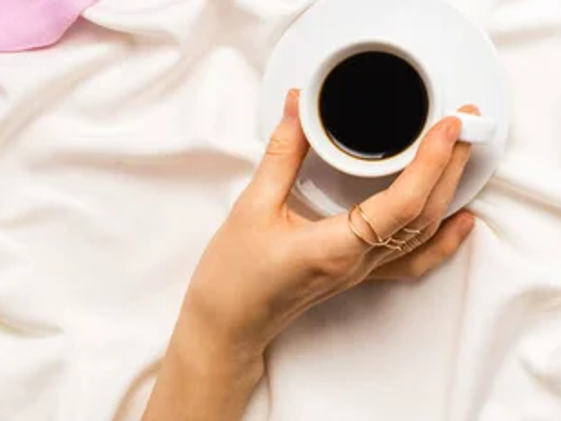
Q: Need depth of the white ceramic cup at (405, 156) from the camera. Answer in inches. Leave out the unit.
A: 40.7
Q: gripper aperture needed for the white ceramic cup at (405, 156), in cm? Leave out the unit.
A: 7.6
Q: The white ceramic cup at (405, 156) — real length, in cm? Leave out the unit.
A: 10.9
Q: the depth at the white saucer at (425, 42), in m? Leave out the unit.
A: 1.077
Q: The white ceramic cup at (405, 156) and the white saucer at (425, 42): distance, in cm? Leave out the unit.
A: 7.8
